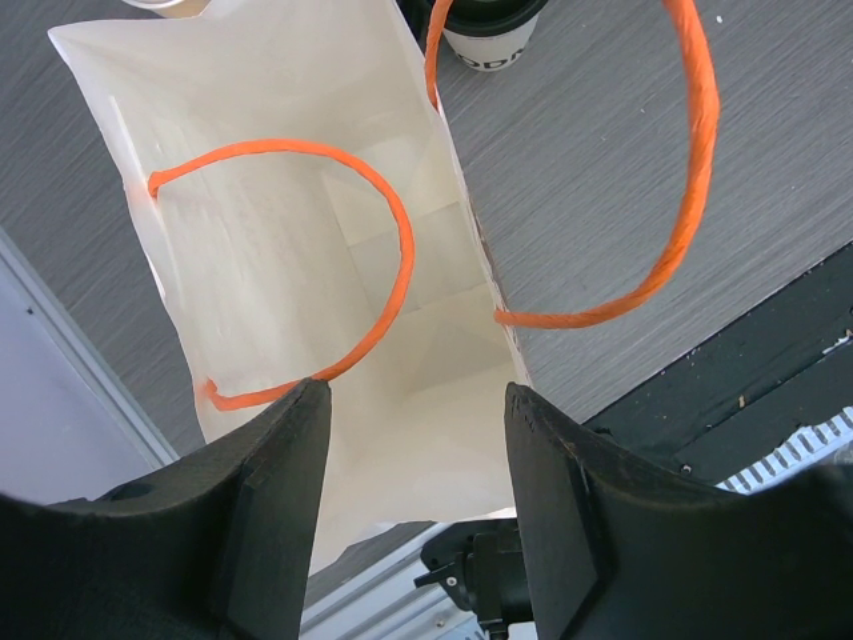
tcp to the paper bag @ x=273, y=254 along the approach axis, how far
Measure in centimetres. 12.3 cm
Tell me whether the paper bag sits left of the fingers. yep
if the hand moves 32 cm straight ahead, does it still fall short of the cup @ x=487, y=32 nope
Sideways distance, fingertips to the cup @ x=487, y=32? Measure in centimetres. 4.1 cm right
